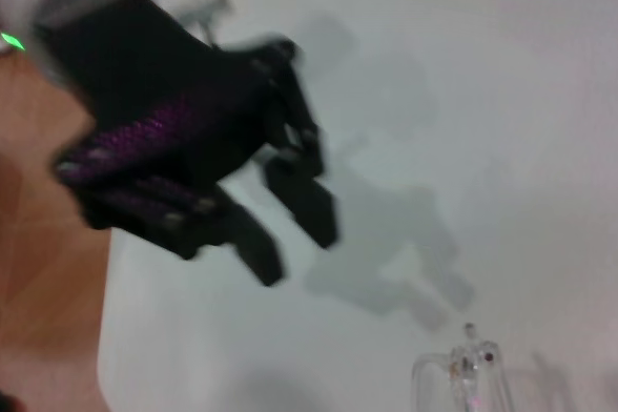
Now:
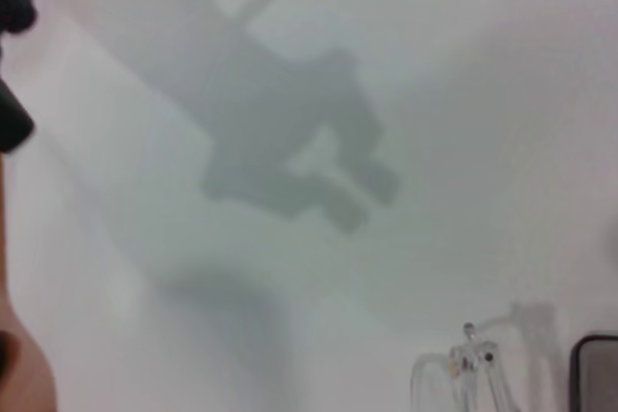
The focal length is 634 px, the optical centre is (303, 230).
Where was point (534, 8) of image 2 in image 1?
[564, 195]
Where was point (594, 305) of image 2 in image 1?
out of view
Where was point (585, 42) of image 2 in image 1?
[605, 228]
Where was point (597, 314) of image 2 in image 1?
out of view
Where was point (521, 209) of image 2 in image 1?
[544, 360]
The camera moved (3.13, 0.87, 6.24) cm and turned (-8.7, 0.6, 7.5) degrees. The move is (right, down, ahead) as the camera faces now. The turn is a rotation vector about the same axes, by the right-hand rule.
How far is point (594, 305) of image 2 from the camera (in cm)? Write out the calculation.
Same point in image 1: out of view, so can't triangulate
Estimated depth ≈ 26.6 cm
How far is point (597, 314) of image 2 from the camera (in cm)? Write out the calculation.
Same point in image 1: out of view, so can't triangulate
Estimated depth ≈ 26.4 cm
